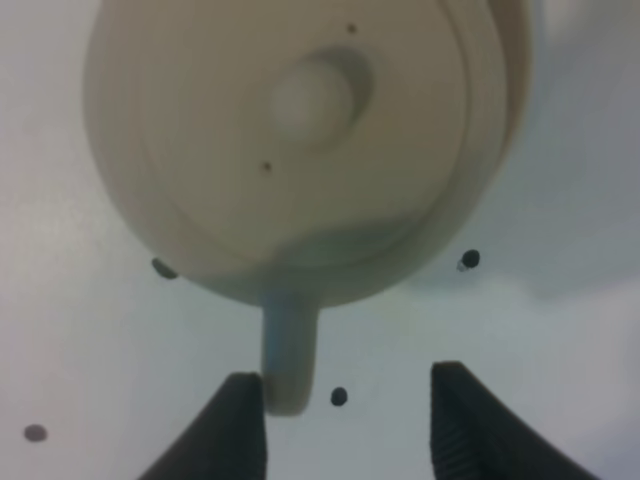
Work out how far the gripper fingertips are from the teapot at pixel (300, 130). (Unit: cm) Just the number.
7.5

In gripper-forward terms, how far away is the lid knob at pixel (312, 95) from the tips, in cm? Just the number.
6.4

Give the two-axis move, ignoring depth, that centers the gripper on the lid knob at pixel (312, 95). (Unit: cm) Just the number. Positive means right and down.
[-0.3, -4.7]

